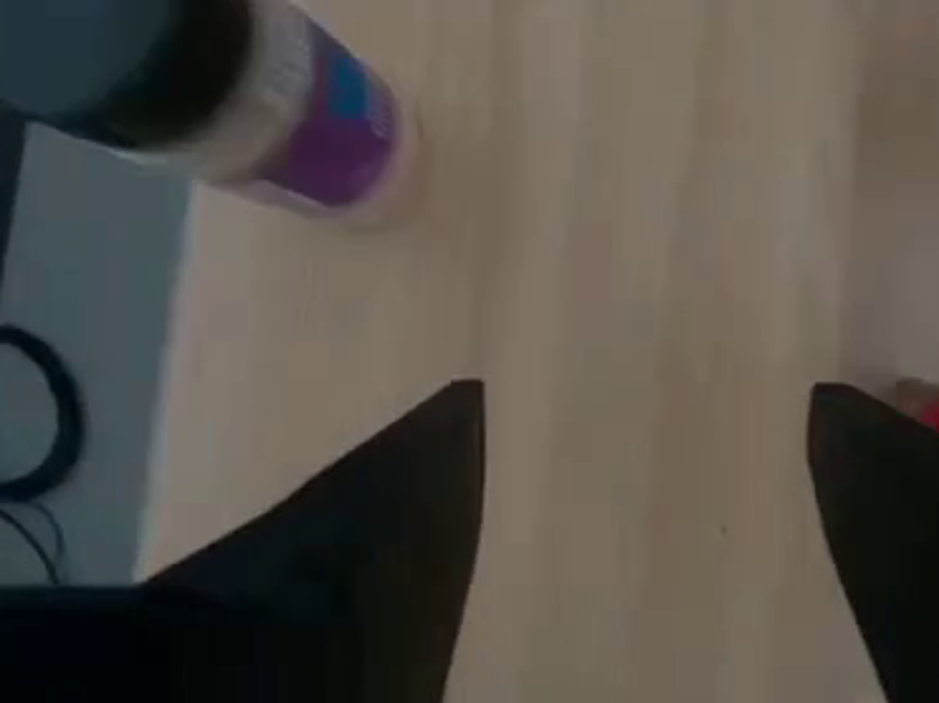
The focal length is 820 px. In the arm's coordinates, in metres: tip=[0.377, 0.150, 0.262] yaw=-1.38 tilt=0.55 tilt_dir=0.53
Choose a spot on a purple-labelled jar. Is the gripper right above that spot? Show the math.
Purple-labelled jar: pixel (135, 44)
Spot straight below the gripper: (704, 419)
Offset right in the image ≈ -0.084 m
Offset up in the image ≈ 0.062 m
Image right, in the arm's axes = (cos(yaw), sin(yaw)) = (cos(-1.38), sin(-1.38)) = (0.190, -0.982)
Image up, in the arm's axes = (-sin(yaw), cos(yaw)) = (0.982, 0.190)
Move = offset right * image right + offset up * image up = -0.084 * (0.190, -0.982) + 0.062 * (0.982, 0.190) = (0.045, 0.094) m
Target = tip + move = (0.377, 0.150) + (0.045, 0.094) = (0.422, 0.244) m
Distance to move = sqrt(0.045^2 + 0.094^2) = 0.104 m
Lined up (within 0.02 m)? 0.104 >= 0.02, so no
